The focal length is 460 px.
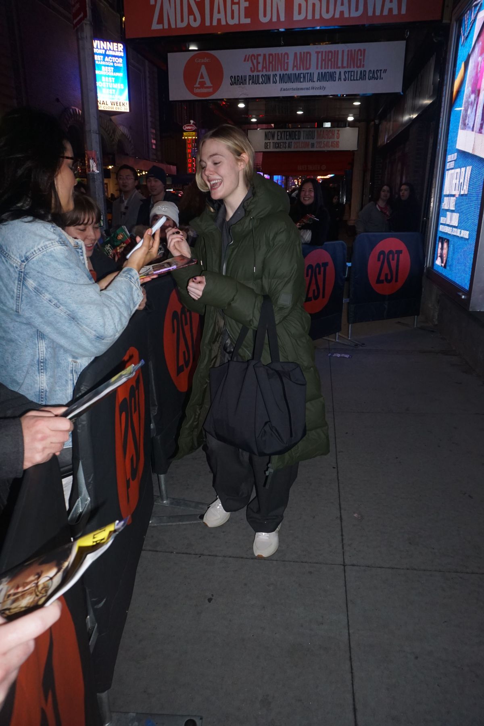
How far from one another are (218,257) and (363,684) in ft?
6.70

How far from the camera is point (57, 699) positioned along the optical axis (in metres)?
1.08

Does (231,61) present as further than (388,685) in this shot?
Yes

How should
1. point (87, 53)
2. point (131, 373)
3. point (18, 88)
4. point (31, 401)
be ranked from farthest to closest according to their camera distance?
point (18, 88)
point (87, 53)
point (31, 401)
point (131, 373)

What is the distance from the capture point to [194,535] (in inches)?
109

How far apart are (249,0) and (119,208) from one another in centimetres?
363

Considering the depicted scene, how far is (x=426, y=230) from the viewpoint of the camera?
302 inches

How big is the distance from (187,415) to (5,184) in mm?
1600

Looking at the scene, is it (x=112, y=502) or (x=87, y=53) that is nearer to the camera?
(x=112, y=502)

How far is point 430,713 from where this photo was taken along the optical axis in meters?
1.78

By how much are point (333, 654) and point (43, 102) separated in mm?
14311

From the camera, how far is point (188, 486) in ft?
10.8

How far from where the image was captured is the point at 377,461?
349 centimetres

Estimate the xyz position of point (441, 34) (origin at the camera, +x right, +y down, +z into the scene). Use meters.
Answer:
(3.02, -4.97, 7.02)

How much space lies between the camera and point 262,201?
2293 mm

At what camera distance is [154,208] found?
452cm

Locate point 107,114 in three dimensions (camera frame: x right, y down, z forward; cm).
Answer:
(-462, -855, 1599)

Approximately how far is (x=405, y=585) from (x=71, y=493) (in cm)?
181

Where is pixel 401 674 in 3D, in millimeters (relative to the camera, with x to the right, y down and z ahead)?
(662, 1295, 1933)

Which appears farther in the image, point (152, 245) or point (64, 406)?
point (152, 245)

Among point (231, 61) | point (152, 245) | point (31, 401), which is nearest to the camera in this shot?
point (31, 401)

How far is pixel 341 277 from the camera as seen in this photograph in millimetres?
6238

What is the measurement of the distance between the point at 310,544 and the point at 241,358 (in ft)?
3.84
